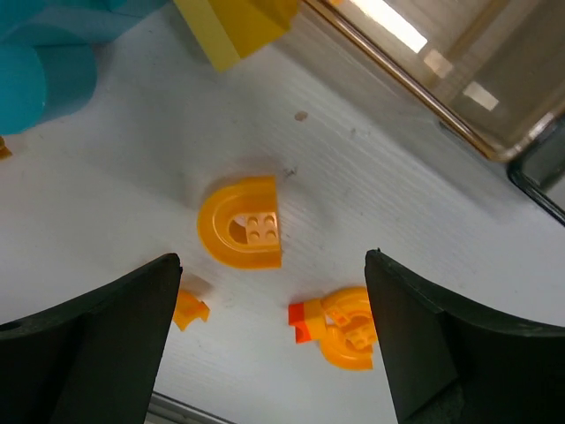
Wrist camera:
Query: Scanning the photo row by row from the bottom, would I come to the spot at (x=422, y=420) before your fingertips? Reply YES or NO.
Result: YES.
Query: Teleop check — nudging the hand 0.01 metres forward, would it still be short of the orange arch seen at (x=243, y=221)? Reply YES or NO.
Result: YES
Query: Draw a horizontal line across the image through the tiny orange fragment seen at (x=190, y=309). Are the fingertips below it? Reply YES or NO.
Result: NO.
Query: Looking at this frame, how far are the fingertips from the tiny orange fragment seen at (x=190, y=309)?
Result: Something like 0.066 metres.
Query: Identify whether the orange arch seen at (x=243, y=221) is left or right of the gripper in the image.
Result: Left.
